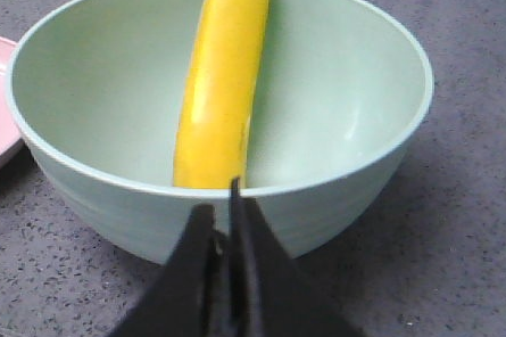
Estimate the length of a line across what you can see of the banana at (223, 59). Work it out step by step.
Physical size ≈ 3.8 cm
Edge pixels: (192, 55), (259, 64)
Apparent size = sqrt((259 - 192)^2 + (64 - 55)^2) = 68 px
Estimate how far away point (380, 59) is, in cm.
30.4
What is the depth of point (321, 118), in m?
0.339
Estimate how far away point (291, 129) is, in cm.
34.8
